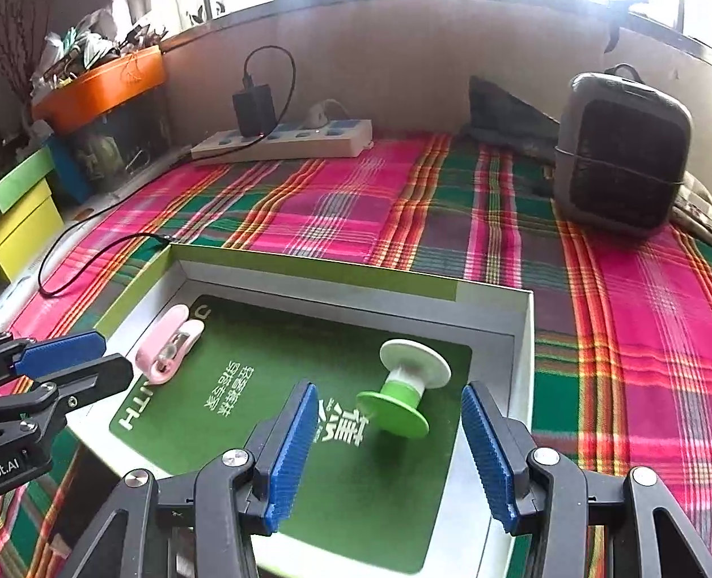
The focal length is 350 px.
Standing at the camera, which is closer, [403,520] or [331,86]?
[403,520]

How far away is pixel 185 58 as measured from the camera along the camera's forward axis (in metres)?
0.46

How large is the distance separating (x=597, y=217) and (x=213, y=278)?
30.9 centimetres

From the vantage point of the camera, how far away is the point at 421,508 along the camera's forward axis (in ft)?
0.40

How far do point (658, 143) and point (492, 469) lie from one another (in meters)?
0.27

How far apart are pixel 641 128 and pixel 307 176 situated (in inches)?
12.72

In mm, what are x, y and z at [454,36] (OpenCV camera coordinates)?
(113, -317, 338)

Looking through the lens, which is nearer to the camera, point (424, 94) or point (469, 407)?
point (469, 407)

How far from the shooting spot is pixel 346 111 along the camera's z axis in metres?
0.46

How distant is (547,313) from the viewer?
19.0 cm

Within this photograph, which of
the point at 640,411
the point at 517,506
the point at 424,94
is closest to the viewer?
the point at 517,506

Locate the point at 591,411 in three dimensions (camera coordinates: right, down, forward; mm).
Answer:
(119, 62, 140)

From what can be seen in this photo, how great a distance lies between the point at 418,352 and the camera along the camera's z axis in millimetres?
143

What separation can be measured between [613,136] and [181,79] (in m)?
0.64

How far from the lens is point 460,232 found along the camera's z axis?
256 millimetres

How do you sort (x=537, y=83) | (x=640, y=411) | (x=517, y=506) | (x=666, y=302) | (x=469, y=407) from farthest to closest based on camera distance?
(x=537, y=83), (x=666, y=302), (x=640, y=411), (x=469, y=407), (x=517, y=506)

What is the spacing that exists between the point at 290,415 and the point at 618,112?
28.6cm

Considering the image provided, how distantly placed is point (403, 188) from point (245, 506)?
299mm

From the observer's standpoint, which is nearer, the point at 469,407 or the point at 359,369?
the point at 469,407

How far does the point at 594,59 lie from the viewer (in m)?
0.28

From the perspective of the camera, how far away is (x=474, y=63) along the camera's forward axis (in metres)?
0.35

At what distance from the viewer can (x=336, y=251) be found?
257 millimetres

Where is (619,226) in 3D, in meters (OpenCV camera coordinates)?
(0.222, -0.057, 0.231)
